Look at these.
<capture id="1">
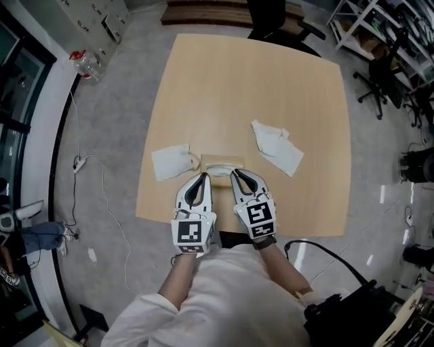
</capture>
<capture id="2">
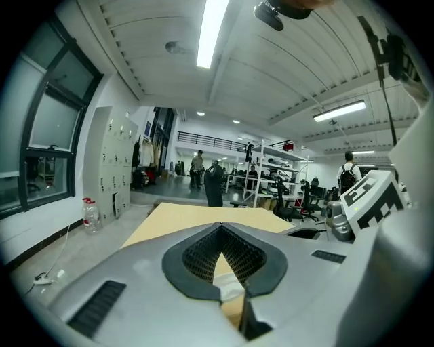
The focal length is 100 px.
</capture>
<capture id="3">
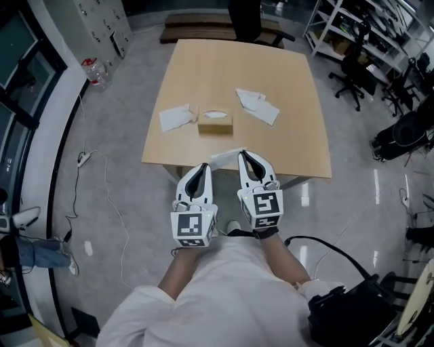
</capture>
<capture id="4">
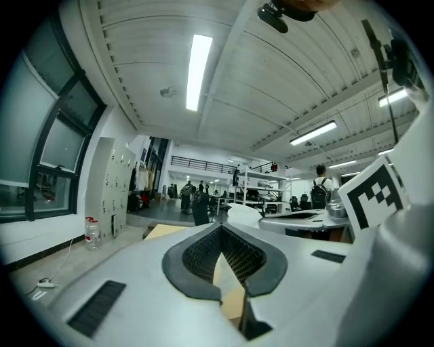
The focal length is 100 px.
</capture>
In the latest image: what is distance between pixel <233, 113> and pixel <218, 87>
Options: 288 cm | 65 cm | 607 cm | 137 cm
65 cm
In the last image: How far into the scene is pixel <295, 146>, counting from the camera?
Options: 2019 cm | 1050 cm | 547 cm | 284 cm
284 cm
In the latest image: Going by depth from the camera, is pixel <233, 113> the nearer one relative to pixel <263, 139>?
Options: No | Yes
Yes
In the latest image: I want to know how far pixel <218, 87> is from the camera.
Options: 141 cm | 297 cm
141 cm
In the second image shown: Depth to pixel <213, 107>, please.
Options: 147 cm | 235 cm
235 cm
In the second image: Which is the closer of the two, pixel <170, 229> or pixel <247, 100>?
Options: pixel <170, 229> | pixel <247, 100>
pixel <170, 229>
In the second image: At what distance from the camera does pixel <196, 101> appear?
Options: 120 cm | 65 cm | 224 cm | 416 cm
224 cm
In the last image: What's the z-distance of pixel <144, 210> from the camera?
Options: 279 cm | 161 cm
279 cm
